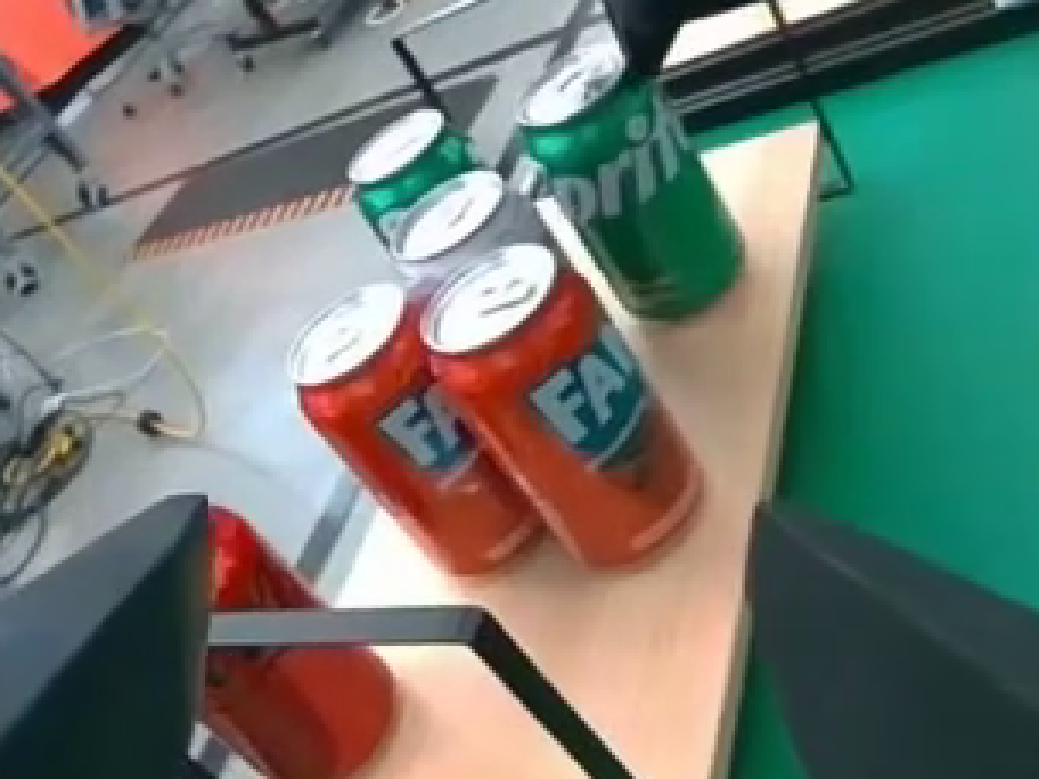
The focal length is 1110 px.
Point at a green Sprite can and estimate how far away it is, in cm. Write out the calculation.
Location: (596, 117)
Opposite edges: (558, 60), (705, 306)
Size in the image = √((705 - 558)² + (306 - 60)²) = 287 px
Physical size ≈ 13.2 cm
Distance from the camera = focal length × physical size / size in the image = 1110 × 13.2 / 287 = 51.1 cm
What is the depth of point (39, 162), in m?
4.792
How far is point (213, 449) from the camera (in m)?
2.582
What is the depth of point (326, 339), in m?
0.437
